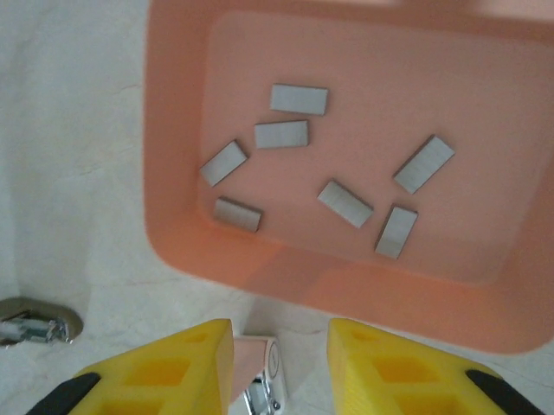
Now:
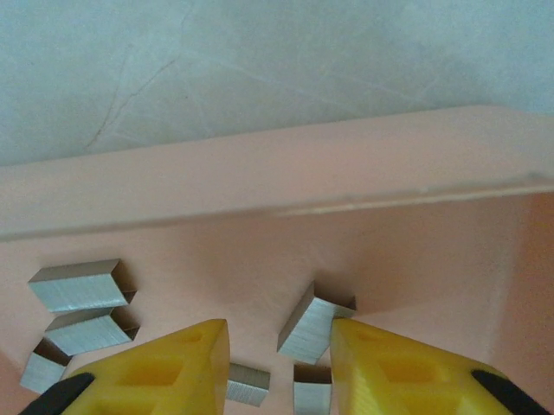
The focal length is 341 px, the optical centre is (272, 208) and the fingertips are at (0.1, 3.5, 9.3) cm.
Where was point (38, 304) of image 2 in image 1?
[267, 102]
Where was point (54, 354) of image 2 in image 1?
[242, 149]
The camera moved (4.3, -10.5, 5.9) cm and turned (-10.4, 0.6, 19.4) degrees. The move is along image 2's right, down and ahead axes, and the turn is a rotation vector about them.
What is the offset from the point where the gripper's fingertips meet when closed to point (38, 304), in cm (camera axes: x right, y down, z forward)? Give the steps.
Match in image 1: (267, 102)
Lens distortion: small
Without the rotation = (267, 102) rotated by (10.4, -0.6, -19.4) degrees = (214, 40)
Shift in y = 40 - 304 = -264 px
Pixels from centre = 40 - 208 = -168 px
Depth = (focal length * move down - pixels from centre * move ahead) / shift = (341 * (-10.5) - (-168) * 5.9) / (-264) = (-3580.5 - (-991.2)) / (-264) = -2589.3 / (-264) = 9.8 cm
Right of the camera = (x - centre x) * depth / focal length = (38 - 272) * 9.8 / 341 = -6.7 cm
Down from the camera = (y - centre y) * depth / focal length = (304 - 208) * 9.8 / 341 = 2.8 cm
Offset = (right, down, depth) - fingertips = (-6.7, 2.8, 9.8) - (0.1, 3.5, 9.3) = (-6.8, -0.7, 0.5) cm
If I closed now, would that point be between the fingertips? no
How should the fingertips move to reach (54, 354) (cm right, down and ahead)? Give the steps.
Match in image 1: (242, 149)
Lens distortion: small
Without the rotation = (242, 149) rotated by (10.4, -0.6, -19.4) degrees = (207, 98)
Shift in y = 98 - 354 = -256 px
Pixels from centre = 98 - 208 = -110 px
Depth = (focal length * move down - pixels from centre * move ahead) / shift = (341 * (-10.5) - (-110) * 5.9) / (-256) = (-3580.5 - (-649)) / (-256) = -2931.5 / (-256) = 11.5 cm
Right of the camera: about -7.5 cm
Down from the camera: about 5.0 cm
Offset = (right, down, depth) - fingertips = (-7.5, 5.0, 11.5) - (0.1, 3.5, 9.3) = (-7.6, 1.5, 2.2) cm
If I closed now, would that point be between the fingertips? no
